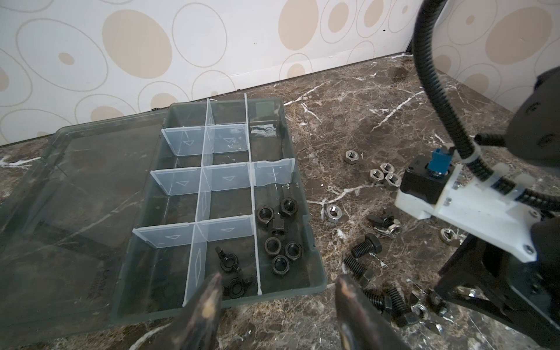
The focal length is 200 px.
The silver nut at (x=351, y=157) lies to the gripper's right.
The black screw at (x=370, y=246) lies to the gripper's right.
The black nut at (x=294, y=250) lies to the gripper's right.
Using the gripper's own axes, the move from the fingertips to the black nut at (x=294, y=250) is 21 millimeters right, 105 millimeters down and 117 millimeters forward.
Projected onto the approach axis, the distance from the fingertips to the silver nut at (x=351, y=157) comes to 262 millimeters.
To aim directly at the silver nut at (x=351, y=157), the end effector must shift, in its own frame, down.
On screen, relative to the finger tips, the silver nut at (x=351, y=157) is higher.
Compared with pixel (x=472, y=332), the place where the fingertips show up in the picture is higher.
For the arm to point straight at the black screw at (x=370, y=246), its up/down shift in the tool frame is 98 millimeters down.
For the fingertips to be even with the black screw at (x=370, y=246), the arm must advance 118 millimeters.
